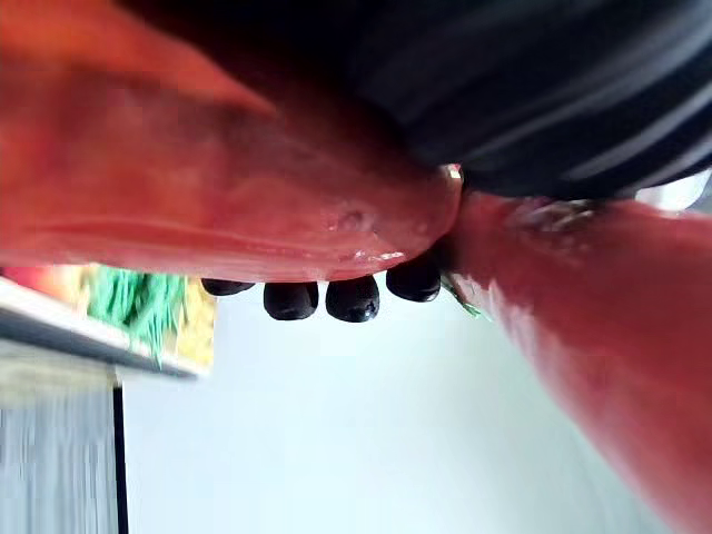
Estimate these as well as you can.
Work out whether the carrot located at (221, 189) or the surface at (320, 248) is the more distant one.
surface at (320, 248)
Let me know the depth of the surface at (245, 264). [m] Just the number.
0.088
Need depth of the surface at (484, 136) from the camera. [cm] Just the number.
6.1
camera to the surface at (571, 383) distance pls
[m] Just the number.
0.062
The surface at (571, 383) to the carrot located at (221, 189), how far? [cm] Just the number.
7.7
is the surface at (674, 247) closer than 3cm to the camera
no
